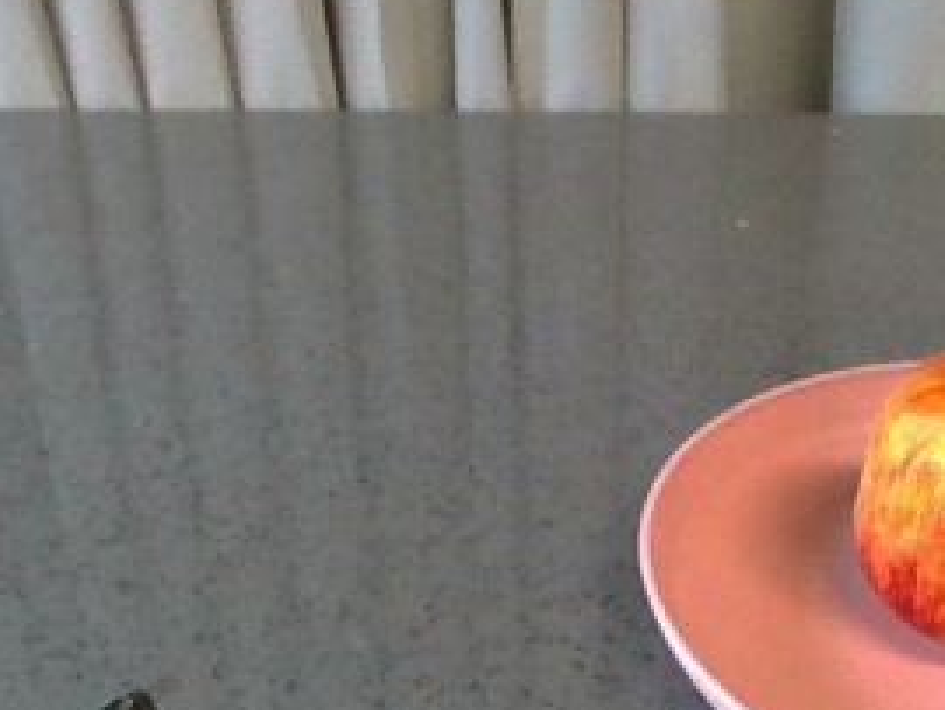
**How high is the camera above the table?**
about 21.9cm

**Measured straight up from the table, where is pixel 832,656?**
about 0.0cm

